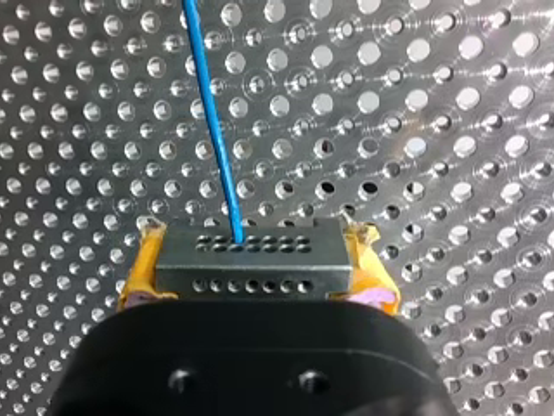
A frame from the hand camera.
<question>Work out how far pixel x=388, y=193 is from the camera's viewpoint.</question>
<answer>approximately 24.1 centimetres</answer>
<question>How far is pixel x=298, y=205 from me, looking through this camera?</question>
<answer>approximately 25.4 centimetres</answer>
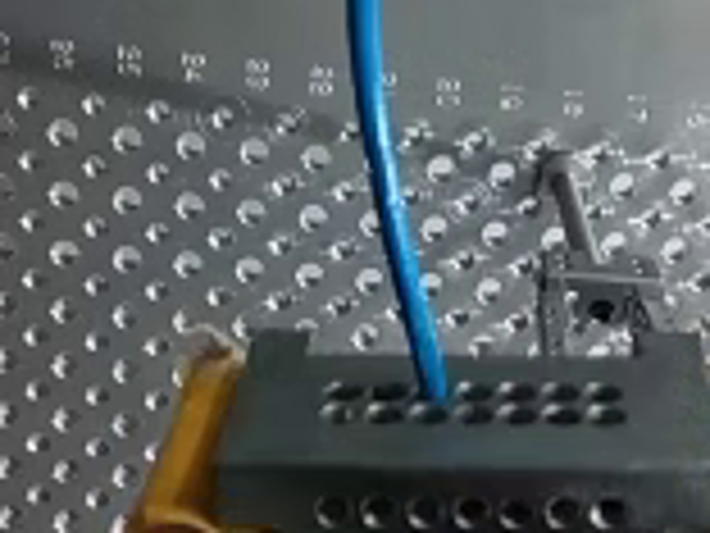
<question>Work out how far pixel x=289, y=289 is from the camera's viewpoint.</question>
<answer>approximately 48.4 centimetres</answer>
<question>How far is pixel x=498, y=88 from me, looking through this camera?</question>
<answer>approximately 45.5 centimetres</answer>
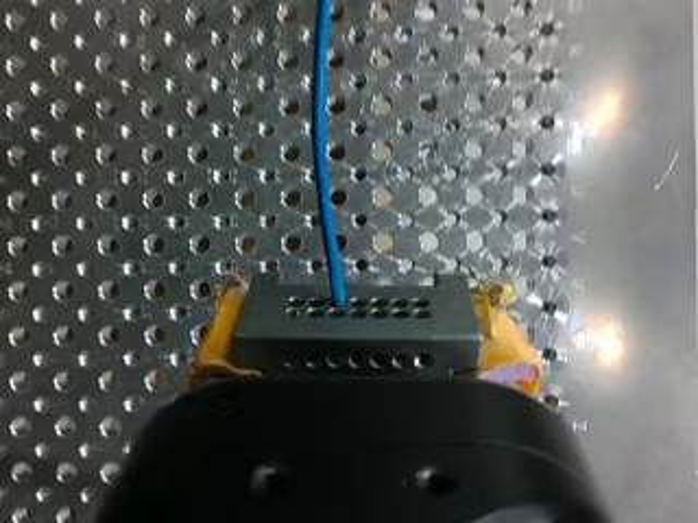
<question>Work out how far pixel x=500, y=83 is from the camera's viewpoint.</question>
<answer>approximately 29.0 centimetres</answer>
<question>How far is pixel x=337, y=57 from me, looking through this camera?</question>
<answer>approximately 29.3 centimetres</answer>
